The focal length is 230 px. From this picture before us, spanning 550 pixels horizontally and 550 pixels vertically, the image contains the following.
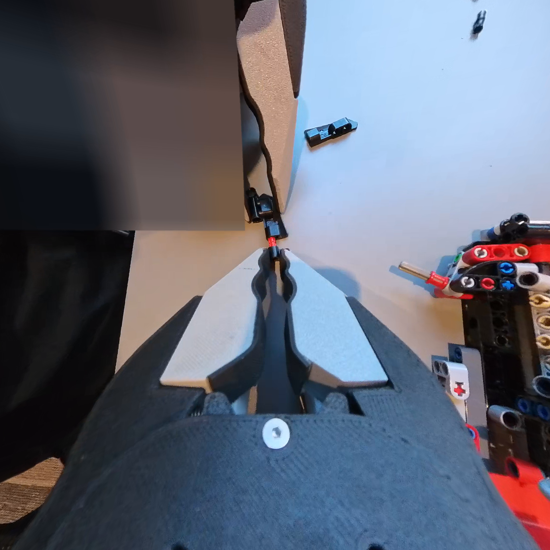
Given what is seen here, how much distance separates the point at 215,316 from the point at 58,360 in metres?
0.195

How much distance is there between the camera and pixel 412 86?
0.570 feet

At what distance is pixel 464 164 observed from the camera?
0.151 m

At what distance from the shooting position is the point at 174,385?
63mm

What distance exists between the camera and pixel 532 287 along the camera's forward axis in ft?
0.308

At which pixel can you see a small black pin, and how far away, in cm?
(478, 22), 17.2 cm

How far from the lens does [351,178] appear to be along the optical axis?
16.4 centimetres

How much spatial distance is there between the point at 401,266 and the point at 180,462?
12.9 centimetres

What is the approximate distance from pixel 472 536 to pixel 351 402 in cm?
2.8

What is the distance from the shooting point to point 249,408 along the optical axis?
0.448 ft

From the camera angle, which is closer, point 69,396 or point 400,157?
point 400,157

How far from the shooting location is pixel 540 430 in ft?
0.293

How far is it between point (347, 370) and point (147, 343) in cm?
6.3

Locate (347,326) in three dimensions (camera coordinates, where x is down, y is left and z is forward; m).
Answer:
(0.018, -0.026, 0.082)

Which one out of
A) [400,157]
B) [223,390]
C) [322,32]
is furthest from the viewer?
[322,32]

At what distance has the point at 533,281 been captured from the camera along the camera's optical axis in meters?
0.097

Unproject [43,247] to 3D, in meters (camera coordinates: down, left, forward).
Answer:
(-0.022, 0.185, 0.184)

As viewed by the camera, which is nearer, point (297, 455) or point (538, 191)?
point (297, 455)

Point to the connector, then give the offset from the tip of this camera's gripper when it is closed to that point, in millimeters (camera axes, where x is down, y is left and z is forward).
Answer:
[275,229], offset (-17, -1, 3)
